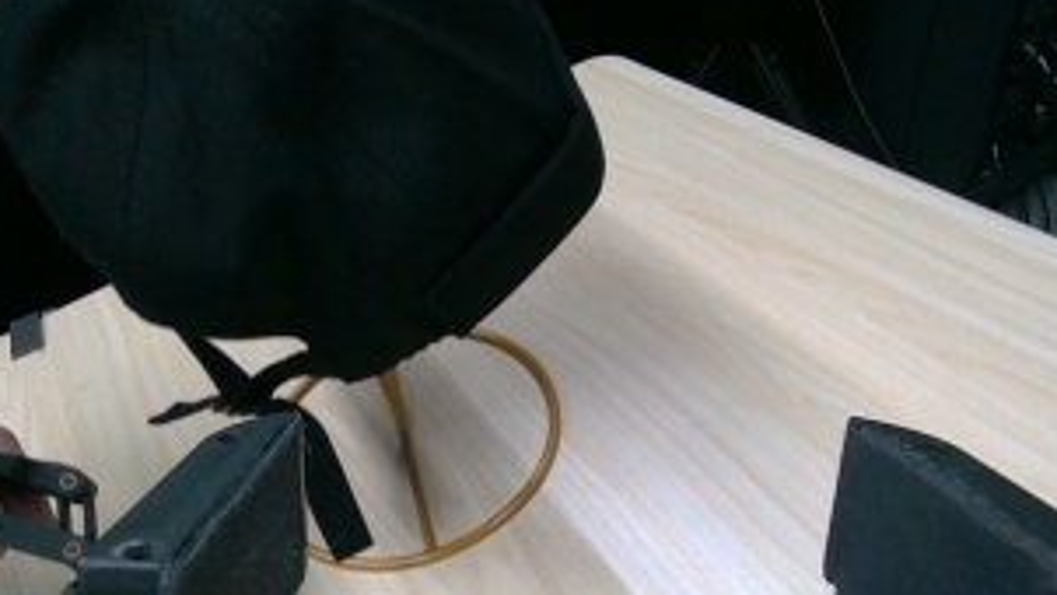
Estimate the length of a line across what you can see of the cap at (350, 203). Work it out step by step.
Real size ≈ 17.1 cm
Endpoints: (40, 203), (593, 203)
Size in pixels = 593 − 40 = 553 px
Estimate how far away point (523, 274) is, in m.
0.25
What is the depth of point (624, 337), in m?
0.41
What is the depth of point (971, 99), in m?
1.18
